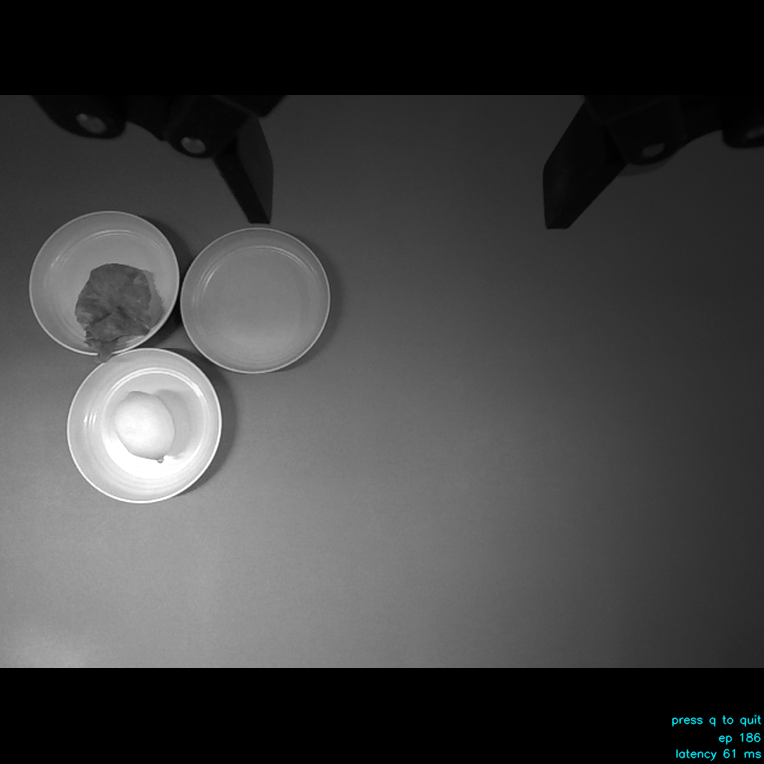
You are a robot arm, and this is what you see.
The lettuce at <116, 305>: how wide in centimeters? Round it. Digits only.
10
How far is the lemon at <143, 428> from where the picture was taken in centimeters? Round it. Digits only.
55
